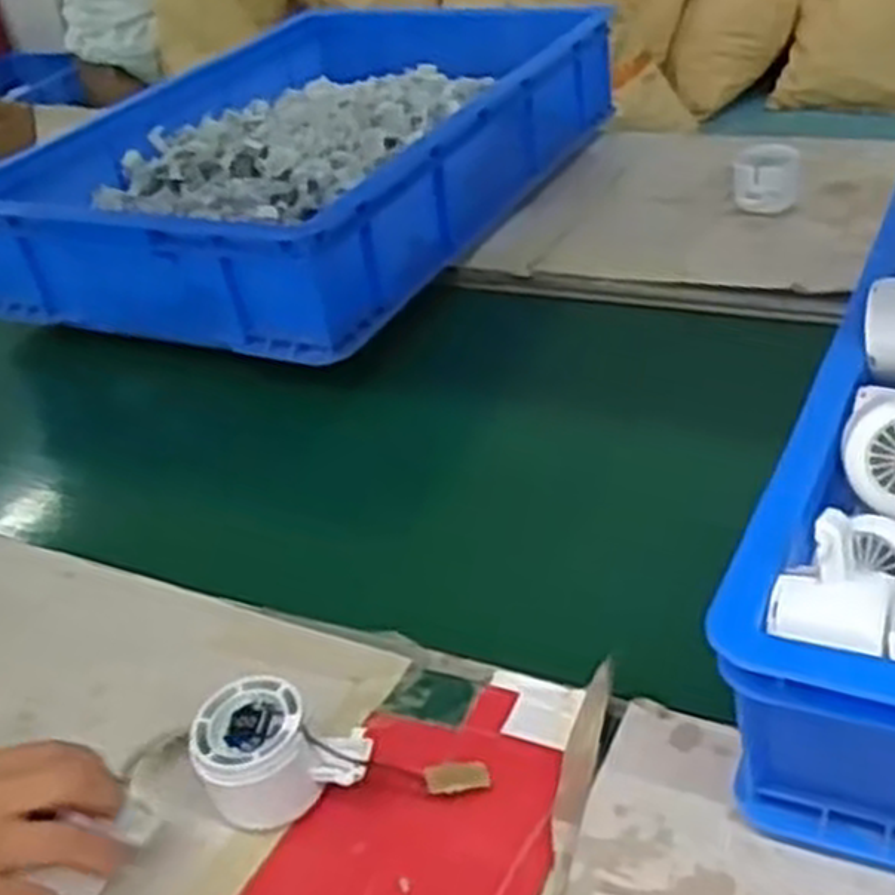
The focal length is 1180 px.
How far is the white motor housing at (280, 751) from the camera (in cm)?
58.3
